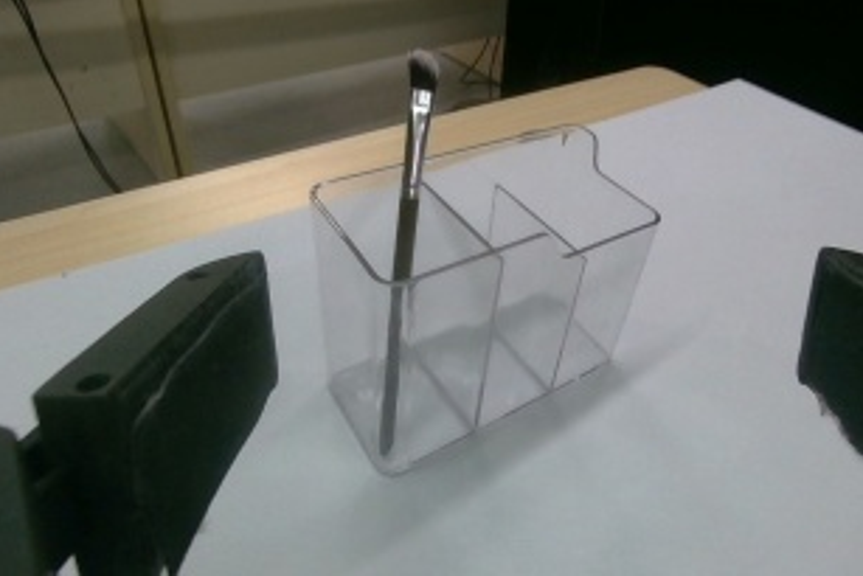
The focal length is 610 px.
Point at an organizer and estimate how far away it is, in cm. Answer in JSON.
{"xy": [470, 330], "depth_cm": 21.0}
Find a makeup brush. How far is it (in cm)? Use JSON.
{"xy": [423, 63], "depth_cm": 22.1}
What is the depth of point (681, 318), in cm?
32.7
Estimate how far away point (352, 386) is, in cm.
23.5
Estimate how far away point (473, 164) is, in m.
0.251
